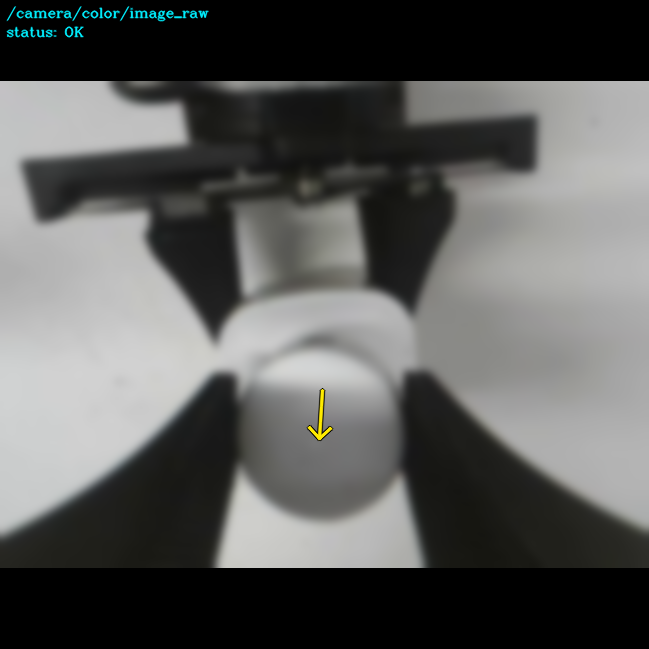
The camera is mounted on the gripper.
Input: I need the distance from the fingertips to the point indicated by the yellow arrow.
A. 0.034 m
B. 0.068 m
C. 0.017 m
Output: C
